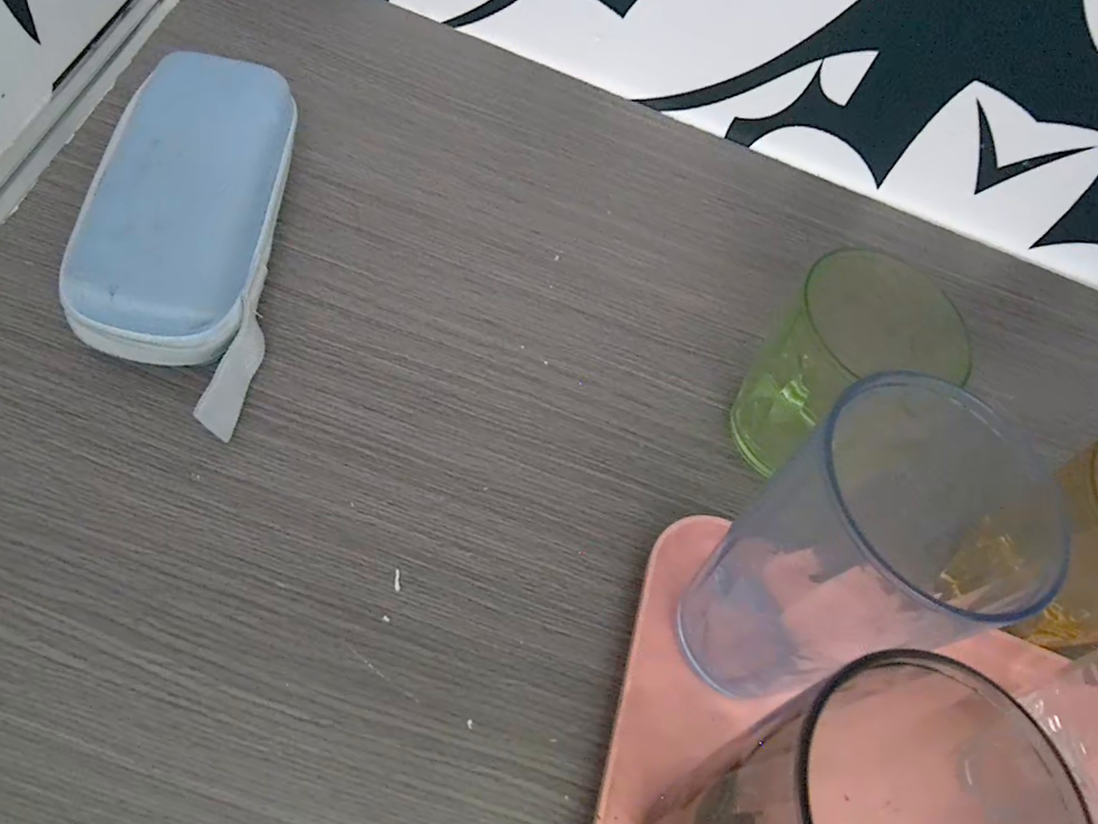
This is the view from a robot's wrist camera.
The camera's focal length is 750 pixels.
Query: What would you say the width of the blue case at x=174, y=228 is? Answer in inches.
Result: 3.4
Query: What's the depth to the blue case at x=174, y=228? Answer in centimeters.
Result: 34.7
